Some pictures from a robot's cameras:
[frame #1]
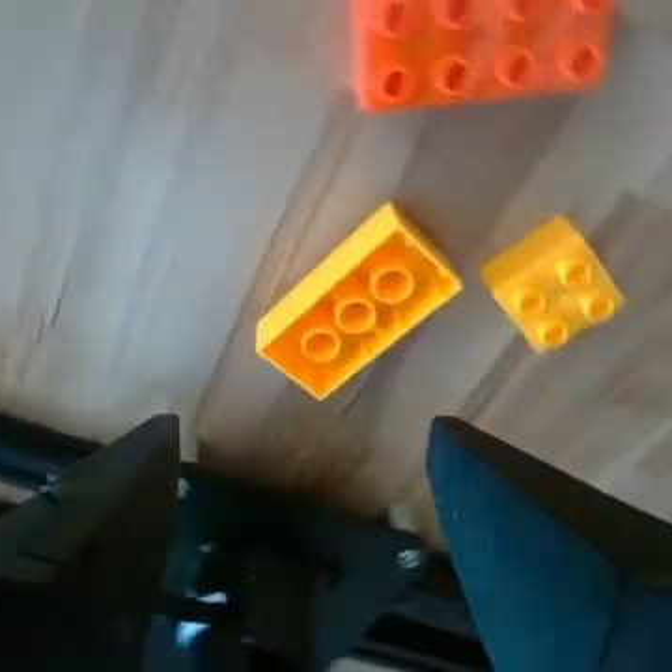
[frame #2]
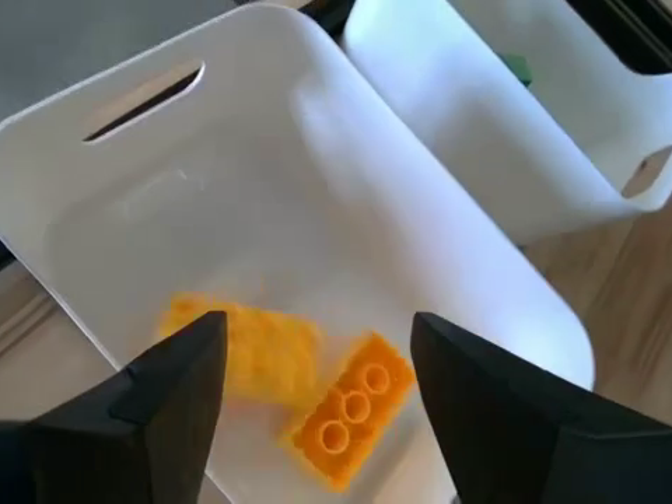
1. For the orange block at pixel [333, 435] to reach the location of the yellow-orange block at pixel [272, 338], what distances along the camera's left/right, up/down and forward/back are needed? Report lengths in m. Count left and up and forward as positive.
+0.026, +0.040, +0.002
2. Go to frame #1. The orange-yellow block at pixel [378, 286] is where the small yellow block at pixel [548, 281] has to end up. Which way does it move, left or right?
left
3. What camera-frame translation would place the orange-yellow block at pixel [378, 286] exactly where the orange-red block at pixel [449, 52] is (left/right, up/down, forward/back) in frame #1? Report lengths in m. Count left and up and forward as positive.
-0.011, +0.056, -0.039
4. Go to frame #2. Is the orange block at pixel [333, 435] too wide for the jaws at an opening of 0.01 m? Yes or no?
yes
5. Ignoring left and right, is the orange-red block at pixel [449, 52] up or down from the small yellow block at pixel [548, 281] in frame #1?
up
